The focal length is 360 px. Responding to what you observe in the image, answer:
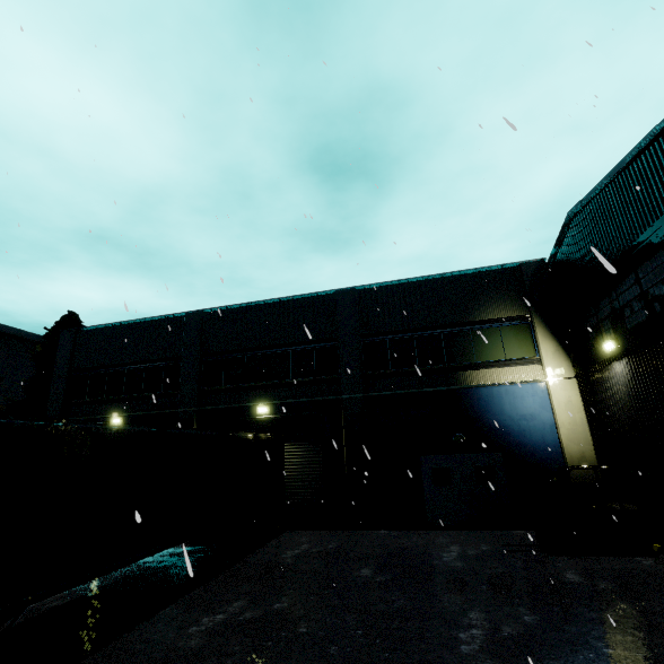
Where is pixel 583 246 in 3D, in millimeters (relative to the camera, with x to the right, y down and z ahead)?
(8552, -2883, 12546)

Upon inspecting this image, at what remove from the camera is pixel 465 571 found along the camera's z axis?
879 cm

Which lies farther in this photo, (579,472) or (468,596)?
(579,472)

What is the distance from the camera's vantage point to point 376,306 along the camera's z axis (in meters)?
16.5

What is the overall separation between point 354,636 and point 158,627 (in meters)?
3.66

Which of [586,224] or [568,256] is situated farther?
[568,256]

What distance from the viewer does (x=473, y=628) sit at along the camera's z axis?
20.0 ft

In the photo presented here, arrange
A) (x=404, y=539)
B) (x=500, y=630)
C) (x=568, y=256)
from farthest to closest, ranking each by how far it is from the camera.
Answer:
(x=568, y=256) → (x=404, y=539) → (x=500, y=630)

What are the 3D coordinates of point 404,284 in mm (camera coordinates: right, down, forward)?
(3292, -2152, 16556)

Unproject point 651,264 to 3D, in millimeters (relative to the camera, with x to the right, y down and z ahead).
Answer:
(8220, -1715, 9521)

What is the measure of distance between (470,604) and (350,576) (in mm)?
2964

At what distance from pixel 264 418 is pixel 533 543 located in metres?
11.0

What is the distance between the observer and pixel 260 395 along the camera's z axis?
1657 centimetres

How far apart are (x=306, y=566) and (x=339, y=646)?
4352mm

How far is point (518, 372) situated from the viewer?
1438 cm

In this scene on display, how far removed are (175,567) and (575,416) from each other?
14178mm

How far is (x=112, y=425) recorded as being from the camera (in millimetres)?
6798

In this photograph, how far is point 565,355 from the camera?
1399 cm

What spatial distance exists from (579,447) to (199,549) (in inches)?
540

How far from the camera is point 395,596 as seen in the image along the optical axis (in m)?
7.50

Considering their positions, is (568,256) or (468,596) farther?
(568,256)

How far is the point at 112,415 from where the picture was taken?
1779 cm

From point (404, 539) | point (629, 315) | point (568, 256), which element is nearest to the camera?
point (629, 315)
